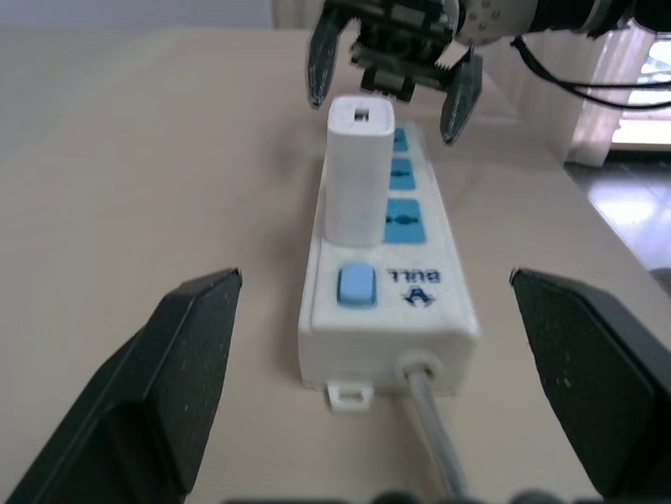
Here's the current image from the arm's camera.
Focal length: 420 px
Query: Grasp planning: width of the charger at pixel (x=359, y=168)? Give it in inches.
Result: Approx. 0.9 inches.
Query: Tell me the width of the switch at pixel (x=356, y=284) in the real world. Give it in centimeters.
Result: Approx. 1.2 centimeters.
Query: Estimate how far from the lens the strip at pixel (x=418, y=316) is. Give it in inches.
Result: Approx. 5.2 inches.
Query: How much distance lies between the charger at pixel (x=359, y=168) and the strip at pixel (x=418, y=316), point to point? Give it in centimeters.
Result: Approx. 5.1 centimeters.
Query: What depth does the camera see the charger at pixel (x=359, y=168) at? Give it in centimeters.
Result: Approx. 13.5 centimeters.
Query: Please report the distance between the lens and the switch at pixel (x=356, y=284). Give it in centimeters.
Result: Approx. 13.7 centimeters.
